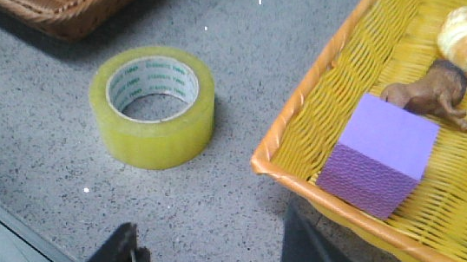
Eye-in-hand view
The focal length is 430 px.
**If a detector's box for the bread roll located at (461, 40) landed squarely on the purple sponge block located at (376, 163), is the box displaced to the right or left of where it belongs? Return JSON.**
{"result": "left"}

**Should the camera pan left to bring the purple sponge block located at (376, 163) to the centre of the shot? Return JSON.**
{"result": "no"}

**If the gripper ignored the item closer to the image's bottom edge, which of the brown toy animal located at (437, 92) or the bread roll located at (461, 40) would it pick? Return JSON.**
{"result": "the bread roll"}

